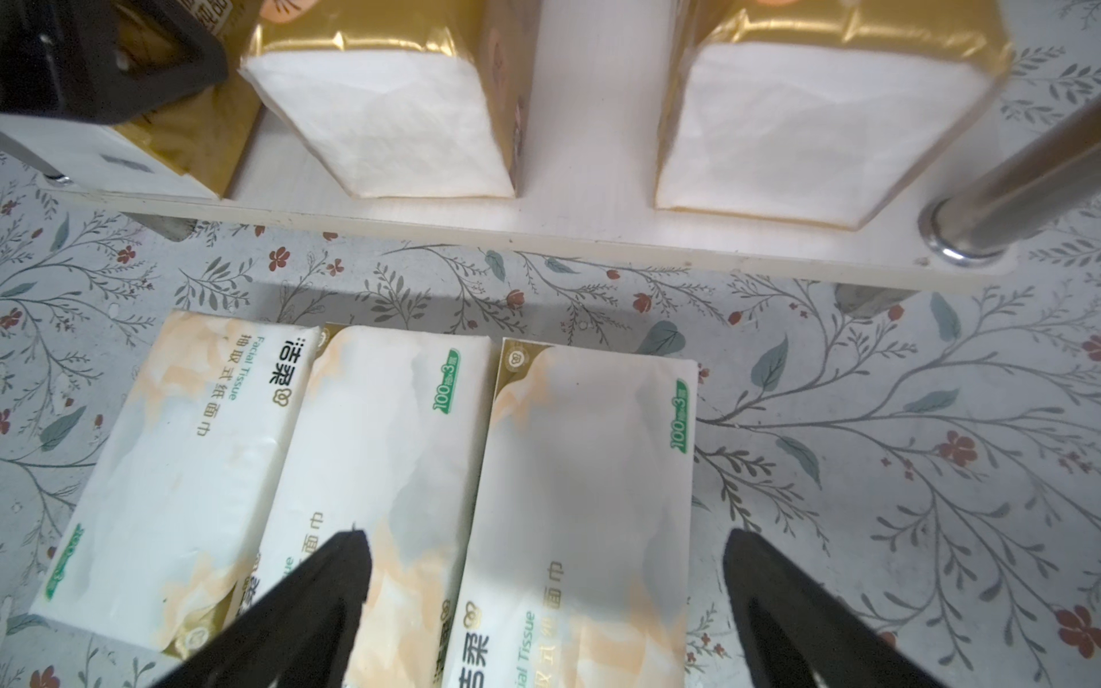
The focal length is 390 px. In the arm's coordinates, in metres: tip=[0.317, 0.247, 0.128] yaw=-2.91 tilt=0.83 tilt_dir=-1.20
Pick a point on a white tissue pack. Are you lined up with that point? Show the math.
White tissue pack: at (571, 610)
Where the gripper would land if lowered straight down: (568, 534)
Gap right in the image ≈ 0.001 m
Gap up in the image ≈ -0.023 m
Image right, in the arm's axes = (cos(yaw), sin(yaw)) = (cos(-2.91), sin(-2.91)) = (-0.973, -0.230)
Image up, in the arm's axes = (-sin(yaw), cos(yaw)) = (0.230, -0.973)
Move = gap right × image right + gap up × image up = 0.001 × (-0.973, -0.230) + (-0.023) × (0.230, -0.973) = (-0.006, 0.022) m
Target = tip + move = (0.317, 0.247) + (-0.006, 0.022) = (0.311, 0.269) m
Length of the move = √((-0.006)² + 0.022²) = 0.023 m
Lined up (within 0.02 m)? 0.023 ≥ 0.02, so no
